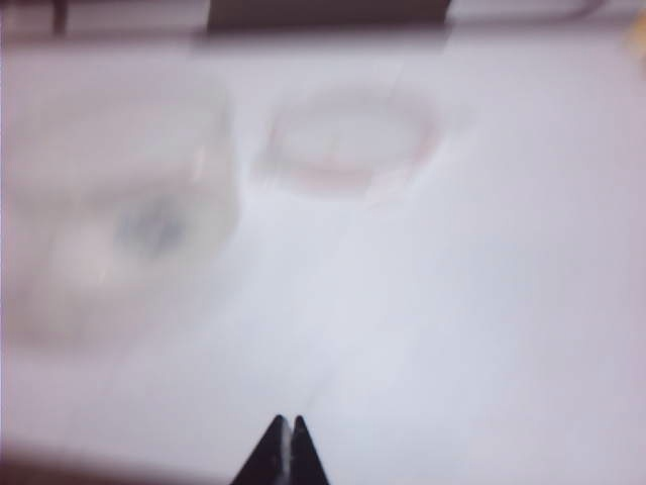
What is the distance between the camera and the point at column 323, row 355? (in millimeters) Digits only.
240
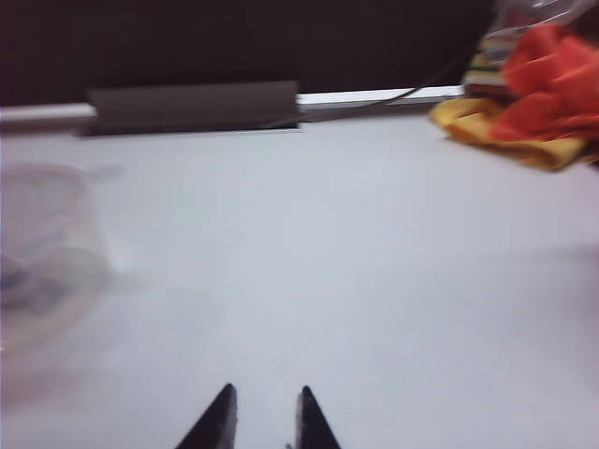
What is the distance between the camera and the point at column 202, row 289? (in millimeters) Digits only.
354
